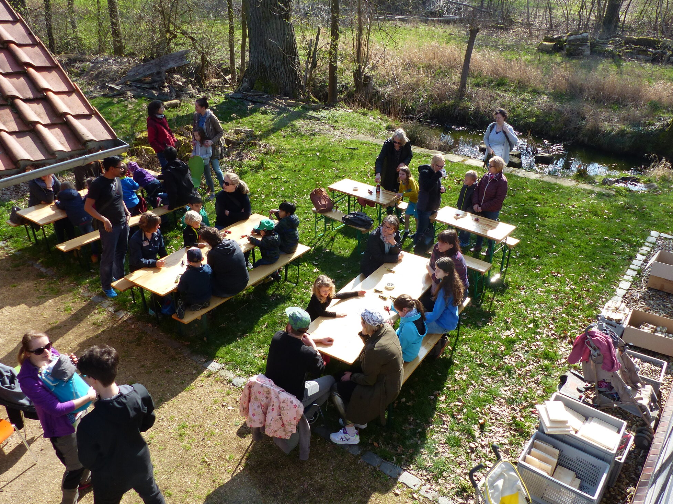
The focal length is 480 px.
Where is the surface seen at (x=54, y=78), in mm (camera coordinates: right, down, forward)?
(-2306, -1425, 4036)

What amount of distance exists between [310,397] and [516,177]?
9.12 meters

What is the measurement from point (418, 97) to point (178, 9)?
9864 millimetres

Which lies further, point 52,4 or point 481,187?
point 52,4

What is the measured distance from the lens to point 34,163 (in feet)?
11.5

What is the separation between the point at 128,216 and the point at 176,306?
191cm

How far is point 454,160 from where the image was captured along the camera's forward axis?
42.8ft

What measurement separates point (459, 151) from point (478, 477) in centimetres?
1295

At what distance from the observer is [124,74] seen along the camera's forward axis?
55.5ft

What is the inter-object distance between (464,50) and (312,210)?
622 inches

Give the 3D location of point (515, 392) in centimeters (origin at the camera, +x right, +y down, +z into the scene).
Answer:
(229, 180, 612)

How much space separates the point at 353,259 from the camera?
8753mm

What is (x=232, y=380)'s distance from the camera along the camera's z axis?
20.6ft

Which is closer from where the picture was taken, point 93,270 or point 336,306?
point 336,306

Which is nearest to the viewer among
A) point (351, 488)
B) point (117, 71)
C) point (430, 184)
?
point (351, 488)

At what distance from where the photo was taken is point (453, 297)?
5885 millimetres

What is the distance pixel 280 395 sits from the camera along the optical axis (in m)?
4.71

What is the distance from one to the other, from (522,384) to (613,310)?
7.72 feet

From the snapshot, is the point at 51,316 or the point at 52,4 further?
the point at 52,4

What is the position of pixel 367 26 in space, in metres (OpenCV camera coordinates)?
(1.18, -8.44, 18.10)

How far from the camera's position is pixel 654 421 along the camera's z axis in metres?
5.41

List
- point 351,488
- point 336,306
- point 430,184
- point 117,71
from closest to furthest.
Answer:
1. point 351,488
2. point 336,306
3. point 430,184
4. point 117,71

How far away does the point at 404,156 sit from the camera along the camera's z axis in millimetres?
9114
